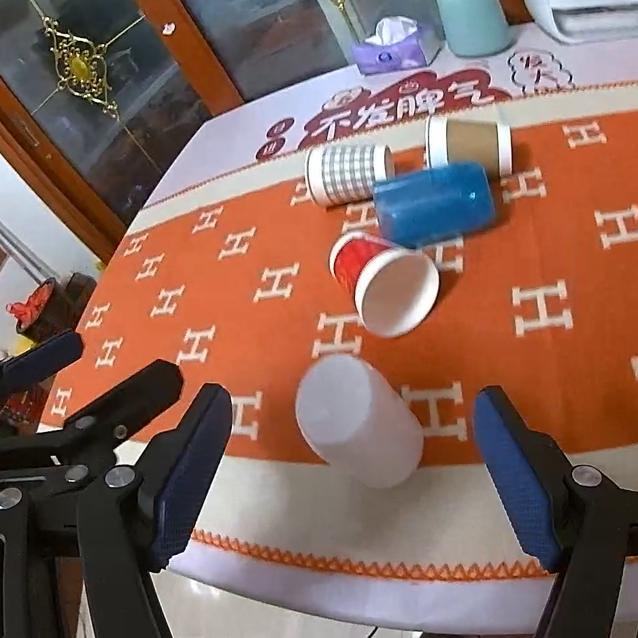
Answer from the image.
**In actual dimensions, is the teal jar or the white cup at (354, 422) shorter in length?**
the white cup

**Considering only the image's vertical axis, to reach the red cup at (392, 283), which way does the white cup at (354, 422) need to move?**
up

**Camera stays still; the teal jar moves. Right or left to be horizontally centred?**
left

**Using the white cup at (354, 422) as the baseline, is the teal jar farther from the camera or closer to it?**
farther

